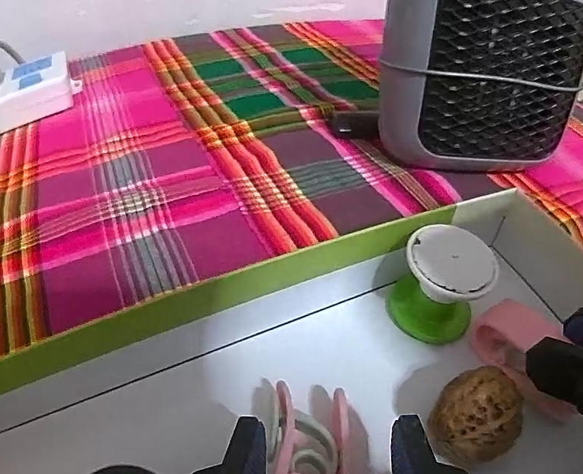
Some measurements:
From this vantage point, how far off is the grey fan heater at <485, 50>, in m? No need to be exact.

That's 0.20 m.

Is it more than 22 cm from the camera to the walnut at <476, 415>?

nope

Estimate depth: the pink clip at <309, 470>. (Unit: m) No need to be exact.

It's roughly 0.12 m from the lens.

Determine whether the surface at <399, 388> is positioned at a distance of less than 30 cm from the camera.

yep

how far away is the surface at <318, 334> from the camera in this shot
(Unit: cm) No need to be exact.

16 cm.

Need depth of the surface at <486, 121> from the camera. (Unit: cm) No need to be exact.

22 cm from the camera.

